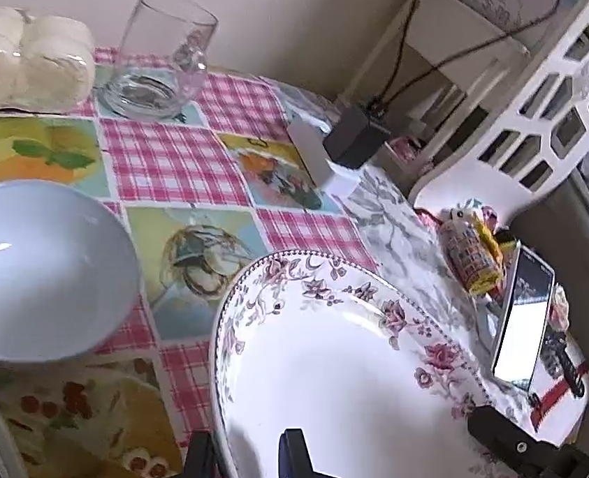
Question: In terms of distance from the camera, does the spot at <30, 185> exceed the spot at <151, 312>?
[A] No
[B] Yes
Answer: A

Question: How far does the spot at <457, 413> lie from the point of view of this shot?
[A] 32.8 cm
[B] 12.5 cm
[C] 20.3 cm
Answer: C

Question: Along the camera's depth axis, how much farther is the spot at <550, 31> than the spot at <462, 366>?
[A] 3.9 cm
[B] 23.2 cm
[C] 12.8 cm
[D] 7.1 cm
Answer: B

Question: how far between the spot at <151, 312> and the spot at <513, 288>
[A] 39.3 cm
[B] 27.2 cm
[C] 56.8 cm
Answer: A

Question: Distance from the spot at <30, 185> to the spot at <19, 473>?
[A] 4.6 cm
[B] 15.9 cm
[C] 29.5 cm
[D] 8.6 cm
Answer: B

Question: Compared to the spot at <19, 473>, how much farther from the lens is the spot at <513, 288>?
[A] 56.7 cm
[B] 12.3 cm
[C] 20.4 cm
[D] 34.1 cm
Answer: D

Question: If you measured straight from the spot at <550, 31> to the spot at <457, 413> with a ruler, what would you get?
[A] 30.6 cm
[B] 51.9 cm
[C] 88.3 cm
[D] 18.0 cm
Answer: B

